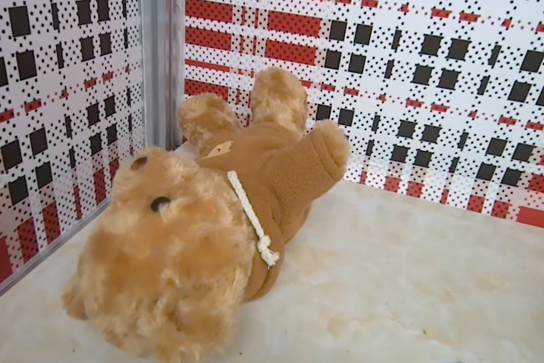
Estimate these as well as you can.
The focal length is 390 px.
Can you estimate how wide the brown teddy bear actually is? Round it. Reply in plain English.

I'd estimate 12 cm.

